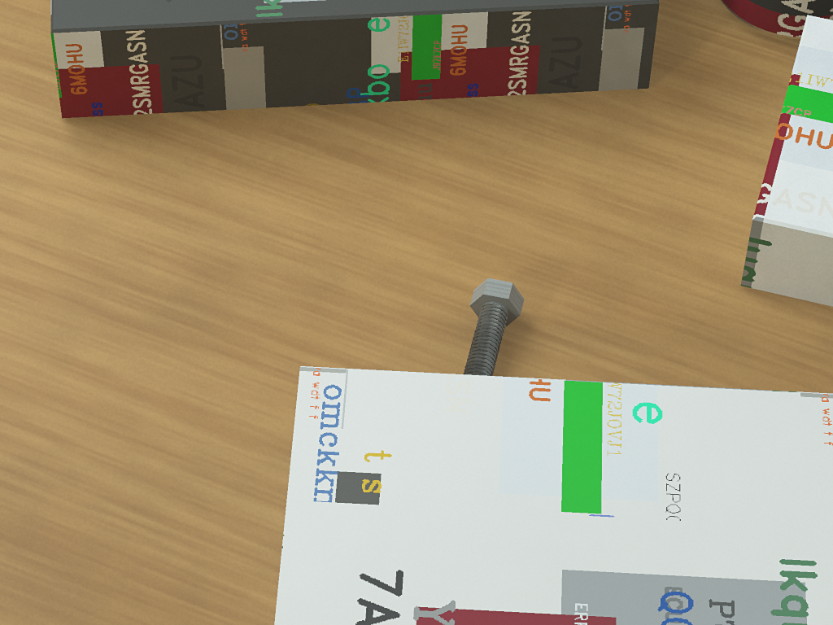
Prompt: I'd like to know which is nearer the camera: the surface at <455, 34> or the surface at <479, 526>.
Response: the surface at <479, 526>

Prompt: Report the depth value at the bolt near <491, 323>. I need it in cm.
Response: approximately 72.8 cm

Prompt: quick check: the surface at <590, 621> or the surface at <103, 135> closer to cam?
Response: the surface at <590, 621>

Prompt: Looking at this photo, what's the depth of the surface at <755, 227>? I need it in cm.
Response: approximately 72.8 cm

